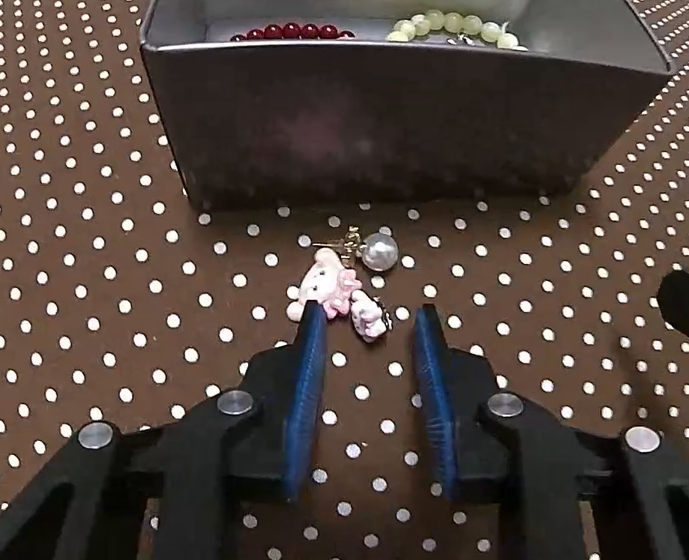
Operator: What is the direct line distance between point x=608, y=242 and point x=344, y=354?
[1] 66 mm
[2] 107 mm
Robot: 2
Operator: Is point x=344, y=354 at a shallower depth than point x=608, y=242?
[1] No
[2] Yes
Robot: 2
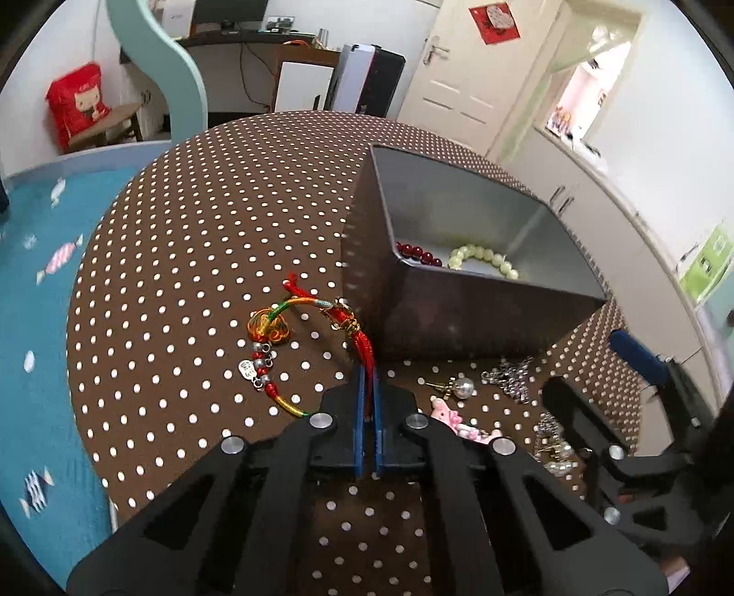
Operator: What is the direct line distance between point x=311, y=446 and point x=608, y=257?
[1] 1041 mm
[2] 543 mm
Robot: 1
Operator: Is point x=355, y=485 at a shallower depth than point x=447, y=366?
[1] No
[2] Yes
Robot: 2
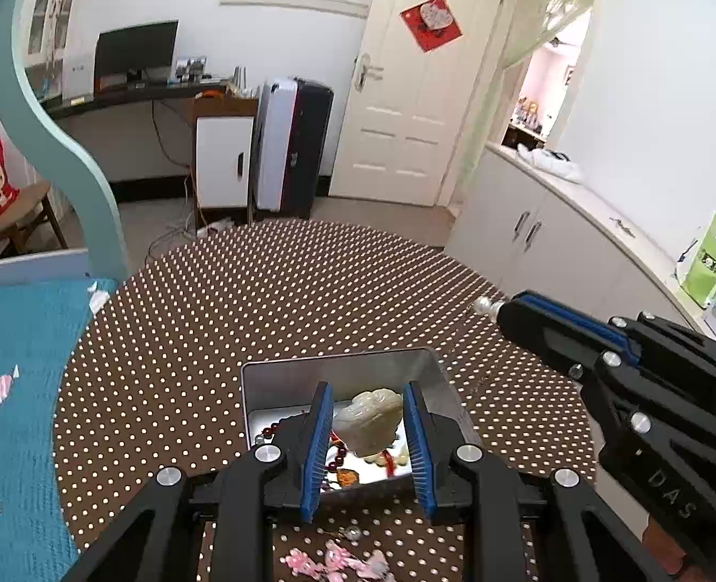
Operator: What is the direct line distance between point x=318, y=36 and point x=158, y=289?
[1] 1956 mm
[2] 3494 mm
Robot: 1
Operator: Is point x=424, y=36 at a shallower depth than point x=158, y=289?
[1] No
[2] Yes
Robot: 1
